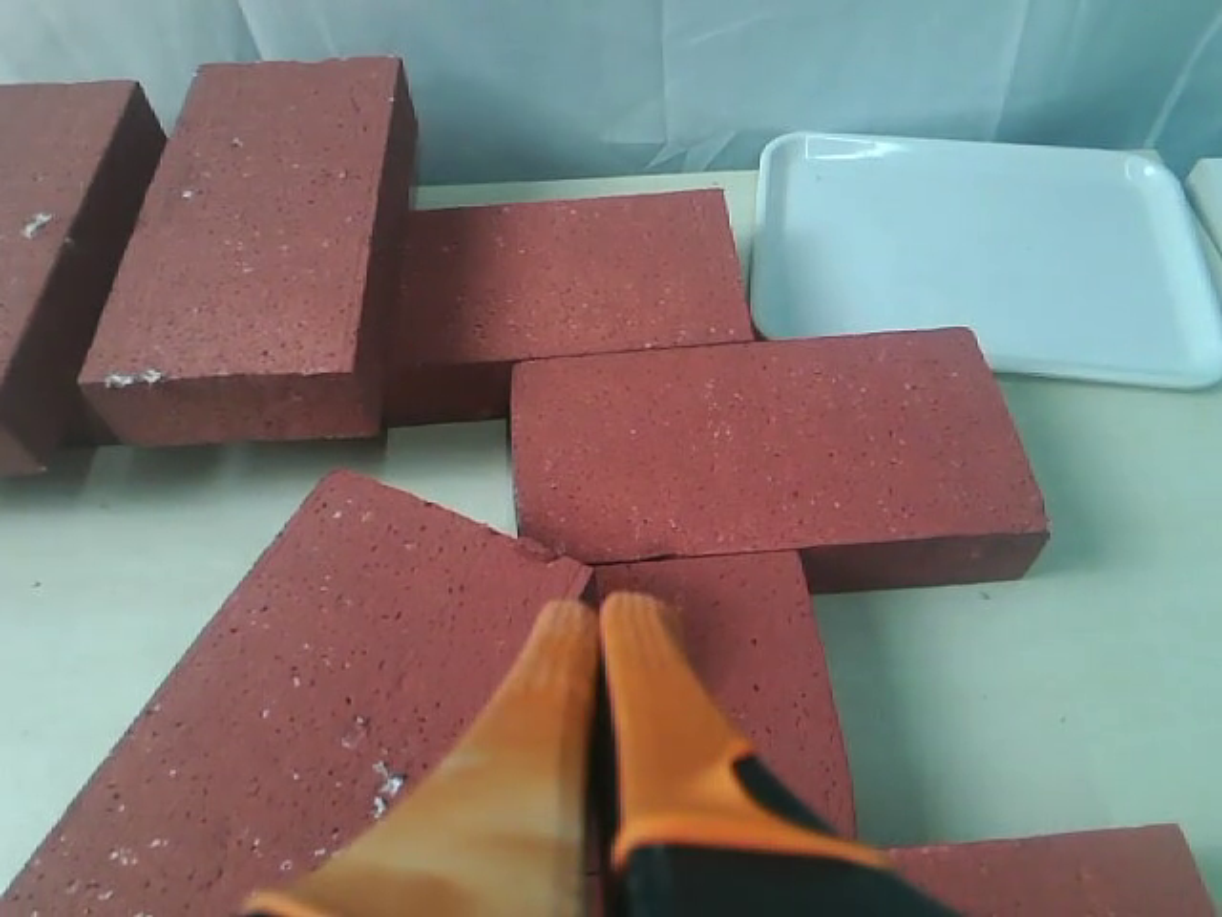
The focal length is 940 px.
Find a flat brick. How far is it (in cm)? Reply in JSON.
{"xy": [776, 459], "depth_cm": 43.4}
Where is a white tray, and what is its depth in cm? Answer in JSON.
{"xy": [982, 247], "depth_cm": 57.8}
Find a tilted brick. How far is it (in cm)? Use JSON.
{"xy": [316, 707], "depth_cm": 32.4}
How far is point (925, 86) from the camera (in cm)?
61.6
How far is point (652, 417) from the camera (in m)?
0.451
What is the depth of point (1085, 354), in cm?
52.7
